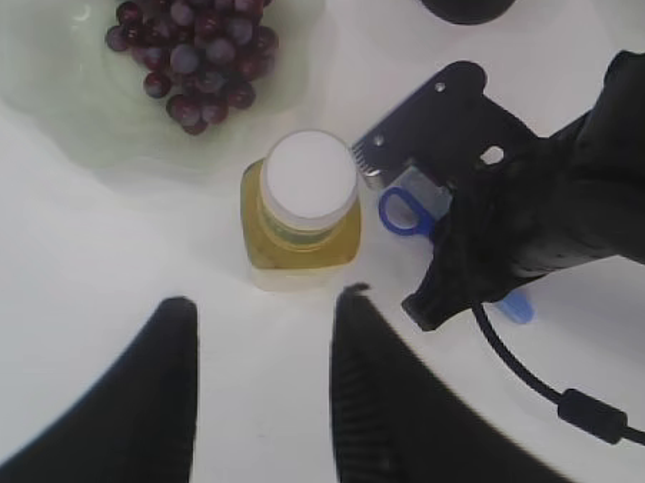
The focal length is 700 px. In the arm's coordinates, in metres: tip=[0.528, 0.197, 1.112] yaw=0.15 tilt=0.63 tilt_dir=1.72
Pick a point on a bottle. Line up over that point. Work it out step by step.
Bottle: pixel (305, 200)
Where the gripper would land: (255, 349)
Gap right in the image ~ 0.019 m
Gap up in the image ~ 0.056 m
Image right, in the arm's axes = (cos(yaw), sin(yaw)) = (cos(0.15), sin(0.15)) = (0.989, 0.149)
Image up, in the arm's axes = (-sin(yaw), cos(yaw)) = (-0.149, 0.989)
Move = gap right * image right + gap up * image up = 0.019 * (0.989, 0.149) + 0.056 * (-0.149, 0.989) = (0.010, 0.058) m
Target = tip + move = (0.528, 0.197) + (0.010, 0.058) = (0.538, 0.255) m
Distance to move = sqrt(0.010**2 + 0.058**2) = 0.059 m
Lined up before the move (within 0.02 m)? 0.059 >= 0.02, so no
